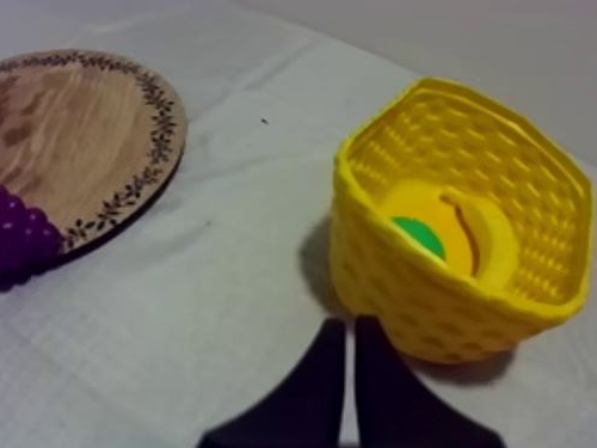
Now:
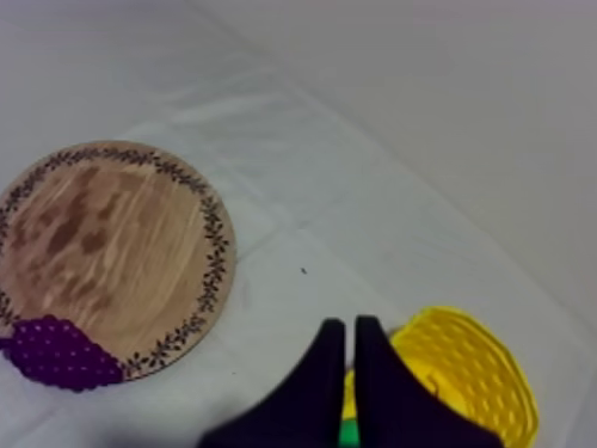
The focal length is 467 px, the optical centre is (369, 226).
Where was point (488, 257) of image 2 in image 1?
hidden
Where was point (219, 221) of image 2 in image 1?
[159, 89]
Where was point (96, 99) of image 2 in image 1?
[8, 33]
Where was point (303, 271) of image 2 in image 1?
[264, 121]
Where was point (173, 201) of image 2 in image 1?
[105, 85]
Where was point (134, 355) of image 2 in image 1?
[76, 223]
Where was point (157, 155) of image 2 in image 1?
[81, 54]
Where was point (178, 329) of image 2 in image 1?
[129, 185]
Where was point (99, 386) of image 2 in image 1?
[33, 277]
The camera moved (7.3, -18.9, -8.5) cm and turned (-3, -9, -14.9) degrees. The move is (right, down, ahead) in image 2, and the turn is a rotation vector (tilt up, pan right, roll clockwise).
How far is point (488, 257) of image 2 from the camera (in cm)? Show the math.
In image 1: hidden, so can't triangulate
Depth ≈ 62.8 cm
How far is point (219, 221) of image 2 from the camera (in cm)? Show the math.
In image 1: (159, 89)
Lens distortion: too large to triangulate
Depth ≈ 50.5 cm
